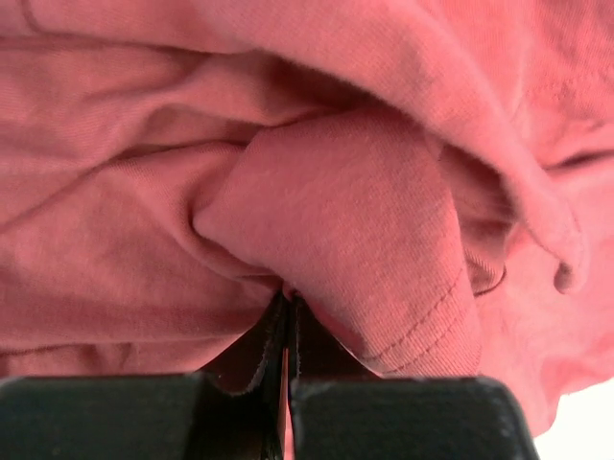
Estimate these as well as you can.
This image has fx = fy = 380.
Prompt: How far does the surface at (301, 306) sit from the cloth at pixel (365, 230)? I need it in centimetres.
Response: It comes to 3.3 cm.

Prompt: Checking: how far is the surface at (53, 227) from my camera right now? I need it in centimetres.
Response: The camera is 11.2 cm from the surface at (53, 227).

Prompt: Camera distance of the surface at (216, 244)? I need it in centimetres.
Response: 12.2 cm, roughly.

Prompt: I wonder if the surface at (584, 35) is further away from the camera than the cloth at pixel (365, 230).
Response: yes

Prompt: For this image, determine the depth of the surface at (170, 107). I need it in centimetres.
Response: 10.4 cm.

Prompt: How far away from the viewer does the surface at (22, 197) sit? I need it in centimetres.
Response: Maybe 10.6 cm.

